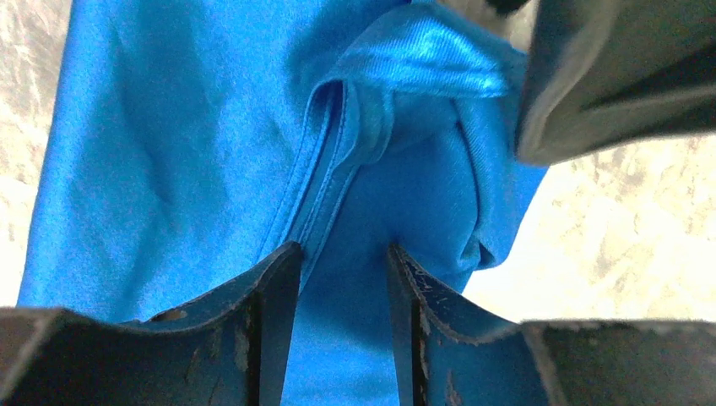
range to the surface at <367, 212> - 145 mm
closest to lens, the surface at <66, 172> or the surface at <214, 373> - The surface at <214, 373>
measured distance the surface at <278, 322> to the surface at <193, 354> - 55 mm
